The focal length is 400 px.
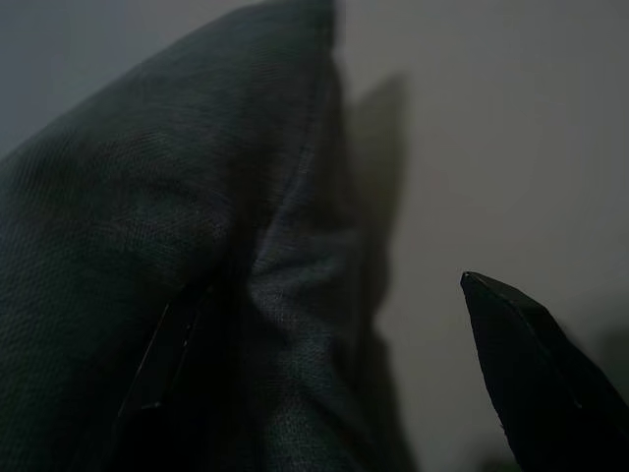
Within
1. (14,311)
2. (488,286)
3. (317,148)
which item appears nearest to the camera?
(14,311)

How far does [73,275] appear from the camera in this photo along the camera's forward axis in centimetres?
8.0

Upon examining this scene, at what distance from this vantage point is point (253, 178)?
11.2 centimetres

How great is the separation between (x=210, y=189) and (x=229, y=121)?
0.02 meters

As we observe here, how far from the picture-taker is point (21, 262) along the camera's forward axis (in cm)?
7.7

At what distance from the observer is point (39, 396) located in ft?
0.23

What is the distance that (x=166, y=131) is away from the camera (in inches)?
3.99

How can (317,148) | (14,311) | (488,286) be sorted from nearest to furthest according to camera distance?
(14,311) < (488,286) < (317,148)

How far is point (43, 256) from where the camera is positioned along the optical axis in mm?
79

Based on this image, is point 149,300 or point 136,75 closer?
point 149,300

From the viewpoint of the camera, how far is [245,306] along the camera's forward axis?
108 millimetres

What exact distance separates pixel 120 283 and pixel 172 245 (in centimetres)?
1.4

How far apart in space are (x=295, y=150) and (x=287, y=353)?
62 millimetres

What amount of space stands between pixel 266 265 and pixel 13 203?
0.06m

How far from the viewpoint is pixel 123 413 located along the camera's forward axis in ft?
0.20

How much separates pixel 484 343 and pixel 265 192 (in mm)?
70

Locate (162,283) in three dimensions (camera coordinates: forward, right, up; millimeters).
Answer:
(91, -35, -12)

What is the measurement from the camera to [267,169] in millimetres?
117

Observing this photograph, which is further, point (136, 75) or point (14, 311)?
point (136, 75)

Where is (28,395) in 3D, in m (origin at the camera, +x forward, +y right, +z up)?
(0.069, -0.050, -0.029)

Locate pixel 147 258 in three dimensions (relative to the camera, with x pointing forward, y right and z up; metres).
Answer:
(0.090, -0.038, -0.006)

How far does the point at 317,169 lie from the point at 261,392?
2.83 inches

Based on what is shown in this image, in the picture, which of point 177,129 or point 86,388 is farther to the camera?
point 177,129
